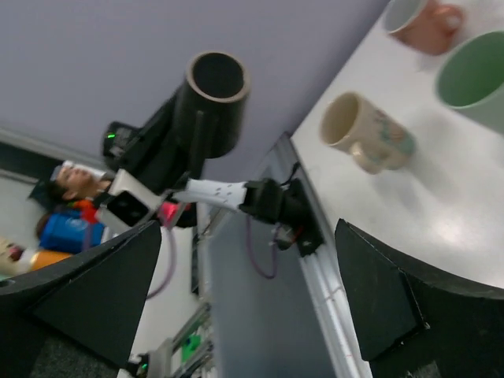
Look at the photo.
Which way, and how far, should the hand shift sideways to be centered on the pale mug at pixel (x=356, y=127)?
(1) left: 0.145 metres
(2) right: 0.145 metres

2

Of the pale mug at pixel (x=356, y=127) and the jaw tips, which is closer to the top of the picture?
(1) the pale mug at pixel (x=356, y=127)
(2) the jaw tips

1

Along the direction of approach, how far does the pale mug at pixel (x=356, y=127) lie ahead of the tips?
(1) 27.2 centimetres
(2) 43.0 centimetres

1

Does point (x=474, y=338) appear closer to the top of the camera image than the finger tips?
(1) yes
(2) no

2

